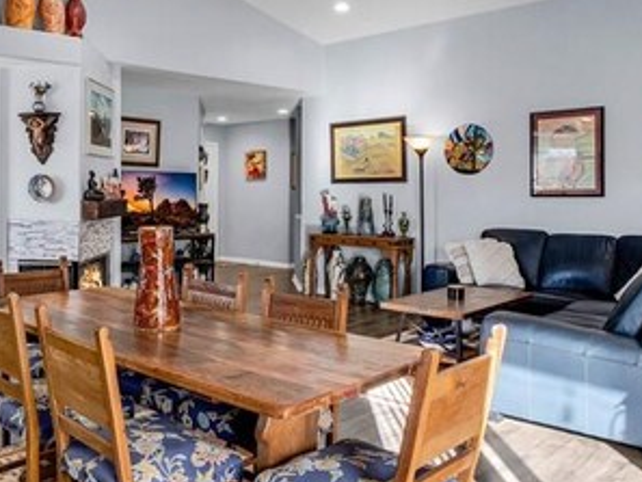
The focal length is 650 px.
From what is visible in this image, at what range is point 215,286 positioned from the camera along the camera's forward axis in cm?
284

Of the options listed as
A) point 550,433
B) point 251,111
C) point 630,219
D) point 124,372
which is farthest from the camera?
point 251,111

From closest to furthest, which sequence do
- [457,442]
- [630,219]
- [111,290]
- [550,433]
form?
1. [457,442]
2. [111,290]
3. [550,433]
4. [630,219]

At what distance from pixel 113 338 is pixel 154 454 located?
466mm

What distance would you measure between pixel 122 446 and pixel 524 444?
246cm

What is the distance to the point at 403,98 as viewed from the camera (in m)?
7.19

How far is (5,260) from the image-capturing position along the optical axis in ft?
15.7

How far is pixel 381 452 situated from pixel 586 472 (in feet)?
5.35

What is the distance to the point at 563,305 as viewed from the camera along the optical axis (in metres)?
5.44

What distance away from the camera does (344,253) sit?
7.73 meters

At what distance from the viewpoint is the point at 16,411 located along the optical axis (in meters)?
2.23

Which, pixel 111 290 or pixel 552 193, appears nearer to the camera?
pixel 111 290

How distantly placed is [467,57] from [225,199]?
5.21 m

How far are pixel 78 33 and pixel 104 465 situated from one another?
404 cm

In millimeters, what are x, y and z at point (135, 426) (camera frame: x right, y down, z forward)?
(-604, 597, 2041)

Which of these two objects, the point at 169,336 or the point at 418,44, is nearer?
the point at 169,336

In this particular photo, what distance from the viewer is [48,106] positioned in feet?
15.7

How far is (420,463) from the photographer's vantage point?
5.43ft

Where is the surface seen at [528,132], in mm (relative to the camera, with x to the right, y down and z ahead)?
(1860, -1029, 6523)

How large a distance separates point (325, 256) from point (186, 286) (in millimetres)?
4901

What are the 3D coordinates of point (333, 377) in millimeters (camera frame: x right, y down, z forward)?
(20, 380, 1895)

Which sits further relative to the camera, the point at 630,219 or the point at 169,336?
the point at 630,219

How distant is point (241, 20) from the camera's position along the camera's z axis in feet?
21.7
